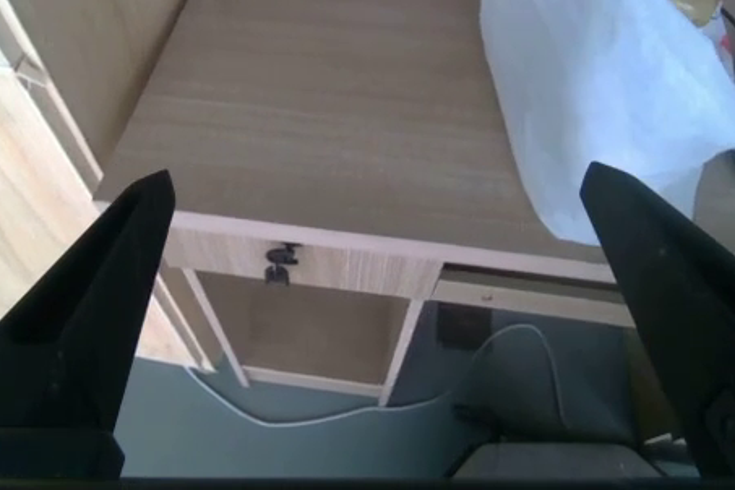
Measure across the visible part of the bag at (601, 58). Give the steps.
Actual size: about 19.1 cm
Endpoints: (498, 89), (722, 24)
Size in the image = sqrt((722 - 498)^2 + (89 - 24)^2) = 233 px
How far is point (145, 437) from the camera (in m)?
1.000
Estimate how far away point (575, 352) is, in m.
1.086
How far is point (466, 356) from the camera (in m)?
1.082
